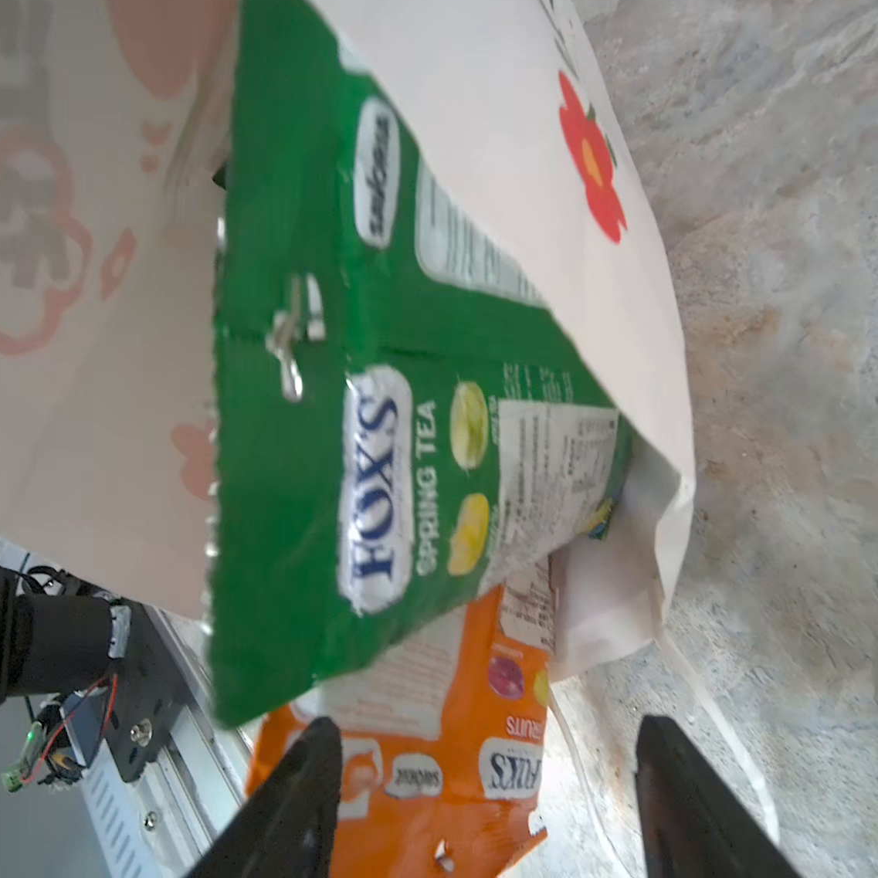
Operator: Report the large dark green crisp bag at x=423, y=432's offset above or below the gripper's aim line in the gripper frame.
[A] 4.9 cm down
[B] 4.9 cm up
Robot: [B] 4.9 cm up
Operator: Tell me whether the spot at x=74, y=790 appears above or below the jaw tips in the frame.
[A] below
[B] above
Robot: [A] below
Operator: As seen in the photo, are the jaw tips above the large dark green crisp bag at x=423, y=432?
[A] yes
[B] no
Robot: [B] no
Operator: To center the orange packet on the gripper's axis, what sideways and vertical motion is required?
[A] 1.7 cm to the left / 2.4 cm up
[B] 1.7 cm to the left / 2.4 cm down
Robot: [B] 1.7 cm to the left / 2.4 cm down
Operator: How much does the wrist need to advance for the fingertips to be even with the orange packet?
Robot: 1.5 cm
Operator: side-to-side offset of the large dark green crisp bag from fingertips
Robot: 1.0 cm to the left
